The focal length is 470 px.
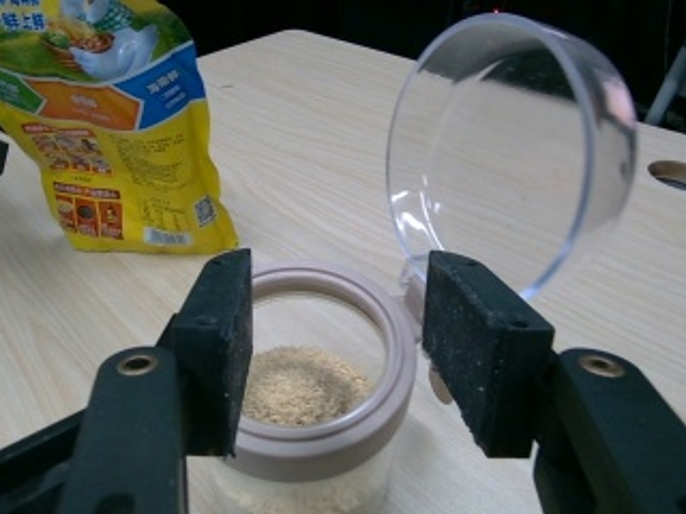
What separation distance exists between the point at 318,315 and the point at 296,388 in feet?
0.346

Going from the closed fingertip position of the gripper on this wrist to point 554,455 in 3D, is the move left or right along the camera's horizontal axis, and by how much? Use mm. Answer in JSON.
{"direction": "right", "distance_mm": 33}

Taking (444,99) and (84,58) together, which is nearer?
(444,99)

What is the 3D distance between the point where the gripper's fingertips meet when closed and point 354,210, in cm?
25.4

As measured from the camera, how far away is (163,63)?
8.93 inches

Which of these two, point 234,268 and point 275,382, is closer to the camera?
point 234,268

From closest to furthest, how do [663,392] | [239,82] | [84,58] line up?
[84,58]
[663,392]
[239,82]

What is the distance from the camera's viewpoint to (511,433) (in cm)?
7.8

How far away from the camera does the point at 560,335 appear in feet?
0.922

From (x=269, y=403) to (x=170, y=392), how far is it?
0.115 metres

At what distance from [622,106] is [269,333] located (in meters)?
0.208

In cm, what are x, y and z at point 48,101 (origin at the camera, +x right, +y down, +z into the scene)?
(-16.3, -8.6, 24.2)

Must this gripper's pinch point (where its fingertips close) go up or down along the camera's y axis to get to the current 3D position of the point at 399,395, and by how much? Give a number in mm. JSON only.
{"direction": "down", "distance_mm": 34}

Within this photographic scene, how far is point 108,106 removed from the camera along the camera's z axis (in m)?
0.235

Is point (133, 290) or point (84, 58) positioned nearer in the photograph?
point (84, 58)

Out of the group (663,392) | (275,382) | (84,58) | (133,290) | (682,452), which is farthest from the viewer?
(133,290)

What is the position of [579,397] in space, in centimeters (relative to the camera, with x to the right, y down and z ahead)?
(3.1, 1.9, 6.5)

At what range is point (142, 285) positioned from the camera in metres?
0.294

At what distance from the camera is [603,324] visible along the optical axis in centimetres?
28.9

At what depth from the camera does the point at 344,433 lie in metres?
0.130

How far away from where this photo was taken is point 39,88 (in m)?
0.235

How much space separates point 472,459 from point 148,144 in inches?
9.07

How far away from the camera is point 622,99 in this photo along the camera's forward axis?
4.35 inches

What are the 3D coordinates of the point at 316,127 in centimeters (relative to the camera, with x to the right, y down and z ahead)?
(-2.8, -13.0, 46.7)

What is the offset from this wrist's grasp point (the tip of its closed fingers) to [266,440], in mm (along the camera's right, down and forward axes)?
(-19, 44, 15)

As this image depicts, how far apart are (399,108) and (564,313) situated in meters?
0.198
